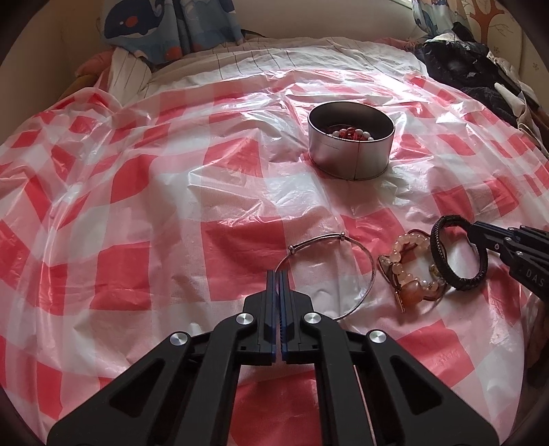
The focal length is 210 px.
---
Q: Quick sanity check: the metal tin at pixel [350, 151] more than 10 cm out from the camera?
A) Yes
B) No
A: A) Yes
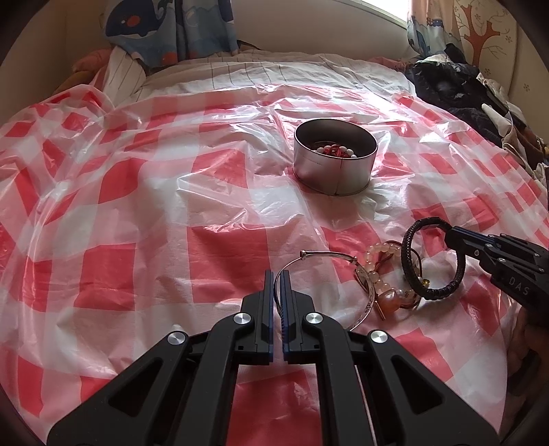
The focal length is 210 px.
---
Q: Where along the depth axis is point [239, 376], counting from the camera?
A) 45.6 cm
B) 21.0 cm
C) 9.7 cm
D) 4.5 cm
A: C) 9.7 cm
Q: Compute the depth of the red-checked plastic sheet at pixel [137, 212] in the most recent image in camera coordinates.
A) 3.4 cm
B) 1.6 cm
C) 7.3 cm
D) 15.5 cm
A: D) 15.5 cm
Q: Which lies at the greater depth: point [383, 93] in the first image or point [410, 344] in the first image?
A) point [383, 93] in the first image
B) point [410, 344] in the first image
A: A) point [383, 93] in the first image
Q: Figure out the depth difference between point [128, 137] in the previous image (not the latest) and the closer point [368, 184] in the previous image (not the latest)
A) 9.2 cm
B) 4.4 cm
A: A) 9.2 cm
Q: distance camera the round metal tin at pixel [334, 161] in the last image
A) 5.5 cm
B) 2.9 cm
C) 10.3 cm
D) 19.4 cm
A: D) 19.4 cm
